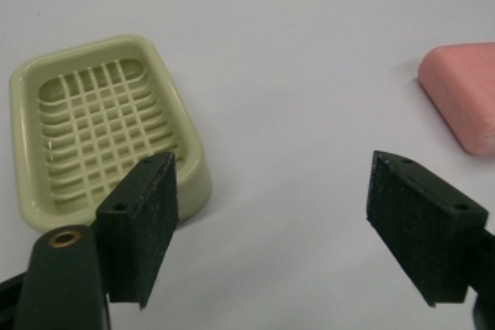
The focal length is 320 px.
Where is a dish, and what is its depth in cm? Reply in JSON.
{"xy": [98, 126], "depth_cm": 18.1}
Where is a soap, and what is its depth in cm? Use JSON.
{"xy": [488, 95], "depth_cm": 18.3}
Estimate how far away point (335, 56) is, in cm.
24.4
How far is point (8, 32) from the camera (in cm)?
25.6
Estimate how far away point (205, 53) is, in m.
0.244
